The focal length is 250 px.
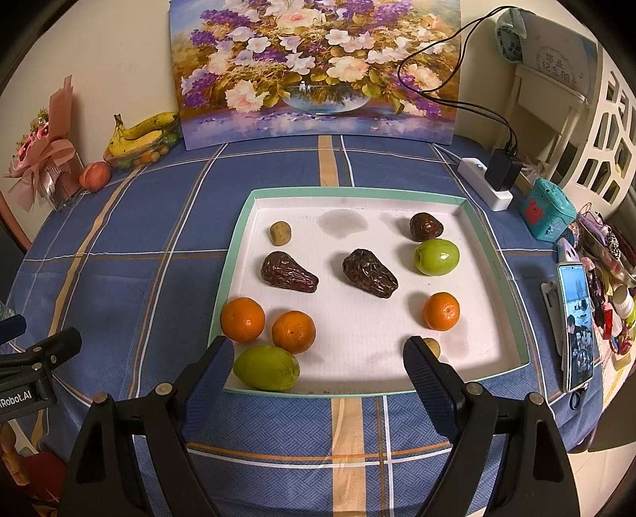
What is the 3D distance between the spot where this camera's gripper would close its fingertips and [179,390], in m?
0.079

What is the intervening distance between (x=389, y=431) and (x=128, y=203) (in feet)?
1.688

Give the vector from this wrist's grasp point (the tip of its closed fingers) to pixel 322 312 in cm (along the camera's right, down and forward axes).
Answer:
(0.4, 0.0, 9.5)

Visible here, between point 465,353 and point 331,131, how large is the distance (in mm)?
443

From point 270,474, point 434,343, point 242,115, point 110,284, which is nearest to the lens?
point 270,474

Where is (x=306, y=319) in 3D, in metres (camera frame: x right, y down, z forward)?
(-0.009, 0.037, 0.194)

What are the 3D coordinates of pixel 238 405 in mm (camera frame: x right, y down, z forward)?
(-66, 112, 176)

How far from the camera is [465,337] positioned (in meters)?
0.203

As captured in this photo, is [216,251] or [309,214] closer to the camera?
[216,251]

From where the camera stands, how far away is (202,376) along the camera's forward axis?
2.96 inches

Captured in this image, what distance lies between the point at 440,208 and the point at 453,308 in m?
0.167

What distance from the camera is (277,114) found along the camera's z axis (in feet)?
1.308

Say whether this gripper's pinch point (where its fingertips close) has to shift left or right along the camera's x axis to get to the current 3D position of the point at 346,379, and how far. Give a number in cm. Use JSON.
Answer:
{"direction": "right", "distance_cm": 2.4}

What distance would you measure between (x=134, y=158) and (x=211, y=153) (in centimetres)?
22.5

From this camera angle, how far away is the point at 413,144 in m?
0.423

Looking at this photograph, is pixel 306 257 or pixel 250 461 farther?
pixel 306 257

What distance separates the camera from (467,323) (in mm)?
212

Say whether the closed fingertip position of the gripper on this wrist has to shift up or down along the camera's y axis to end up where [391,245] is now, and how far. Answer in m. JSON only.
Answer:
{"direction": "up", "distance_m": 0.067}

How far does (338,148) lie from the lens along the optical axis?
39.1cm

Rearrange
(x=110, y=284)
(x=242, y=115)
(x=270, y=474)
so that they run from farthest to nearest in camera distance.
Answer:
(x=242, y=115)
(x=110, y=284)
(x=270, y=474)

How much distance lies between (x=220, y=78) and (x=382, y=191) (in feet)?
1.278

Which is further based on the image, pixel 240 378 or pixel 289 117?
pixel 289 117

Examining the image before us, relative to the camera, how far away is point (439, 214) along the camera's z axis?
0.298m

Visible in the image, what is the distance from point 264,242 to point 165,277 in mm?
129

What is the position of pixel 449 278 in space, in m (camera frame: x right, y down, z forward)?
(0.148, 0.006, 0.242)

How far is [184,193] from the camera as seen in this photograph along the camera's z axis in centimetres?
33.8

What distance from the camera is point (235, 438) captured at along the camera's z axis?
0.519 feet
